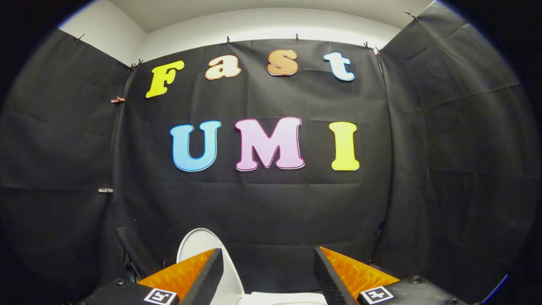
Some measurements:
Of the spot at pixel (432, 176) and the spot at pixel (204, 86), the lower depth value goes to the spot at pixel (432, 176).
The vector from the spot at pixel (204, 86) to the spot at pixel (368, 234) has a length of 144 centimetres.
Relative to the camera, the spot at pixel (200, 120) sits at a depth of 103 centimetres.
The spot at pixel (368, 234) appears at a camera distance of 90 centimetres.
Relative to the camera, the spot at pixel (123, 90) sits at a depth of 111 centimetres.
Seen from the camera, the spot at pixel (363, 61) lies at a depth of 116 centimetres.
